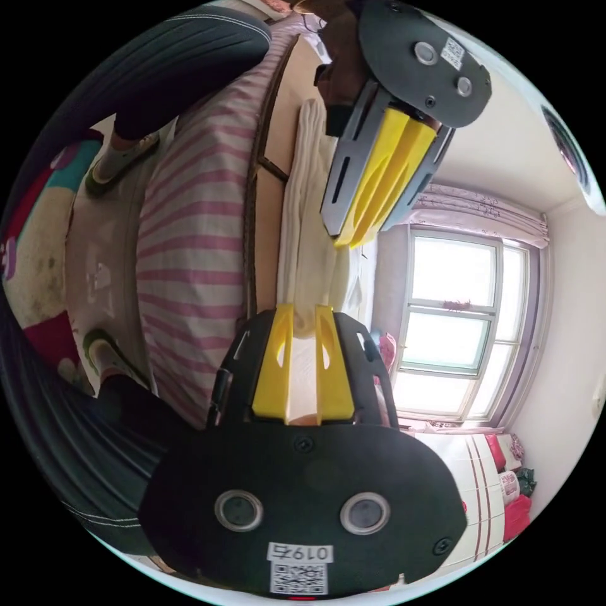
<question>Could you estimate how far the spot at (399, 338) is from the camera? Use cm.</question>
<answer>299.5 centimetres</answer>
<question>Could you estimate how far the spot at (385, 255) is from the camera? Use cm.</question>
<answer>288.1 centimetres</answer>
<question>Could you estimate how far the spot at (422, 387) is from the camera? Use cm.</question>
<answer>311.1 centimetres</answer>
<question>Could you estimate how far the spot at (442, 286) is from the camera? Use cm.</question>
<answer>276.9 centimetres</answer>
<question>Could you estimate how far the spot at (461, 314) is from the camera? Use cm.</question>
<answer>264.2 centimetres</answer>
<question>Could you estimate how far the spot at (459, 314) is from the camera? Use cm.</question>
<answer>266.6 centimetres</answer>
